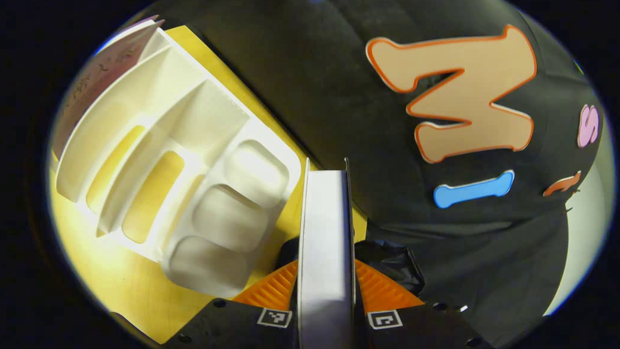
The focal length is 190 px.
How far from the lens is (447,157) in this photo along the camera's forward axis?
360 millimetres

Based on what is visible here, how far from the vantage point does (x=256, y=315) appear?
0.195ft

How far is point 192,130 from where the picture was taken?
0.23 meters

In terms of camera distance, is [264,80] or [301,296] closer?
[301,296]

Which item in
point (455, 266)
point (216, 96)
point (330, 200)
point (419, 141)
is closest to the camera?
point (330, 200)

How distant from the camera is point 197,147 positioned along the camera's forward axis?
10.20 inches

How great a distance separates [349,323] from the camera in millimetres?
73

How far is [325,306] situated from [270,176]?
7.27 inches

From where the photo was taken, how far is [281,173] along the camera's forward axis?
242mm

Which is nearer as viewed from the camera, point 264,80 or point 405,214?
point 264,80

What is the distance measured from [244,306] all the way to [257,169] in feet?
0.61

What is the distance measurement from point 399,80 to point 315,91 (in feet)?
0.56

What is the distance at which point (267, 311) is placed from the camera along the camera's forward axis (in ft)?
0.21

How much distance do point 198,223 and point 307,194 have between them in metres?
0.12

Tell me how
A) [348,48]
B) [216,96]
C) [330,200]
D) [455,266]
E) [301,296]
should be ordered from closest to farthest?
1. [301,296]
2. [330,200]
3. [216,96]
4. [348,48]
5. [455,266]

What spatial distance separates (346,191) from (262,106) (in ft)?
1.38

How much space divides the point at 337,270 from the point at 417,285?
0.38 m

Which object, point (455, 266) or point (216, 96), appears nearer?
point (216, 96)

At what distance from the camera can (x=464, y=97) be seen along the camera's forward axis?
22.3 cm

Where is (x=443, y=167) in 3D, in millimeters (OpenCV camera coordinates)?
(330, -24, 392)

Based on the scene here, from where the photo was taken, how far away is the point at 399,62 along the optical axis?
23.2 centimetres

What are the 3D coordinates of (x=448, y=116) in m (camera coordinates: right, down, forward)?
(0.253, -0.128, 0.273)

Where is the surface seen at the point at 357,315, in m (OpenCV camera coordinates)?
(0.022, 0.081, 0.069)
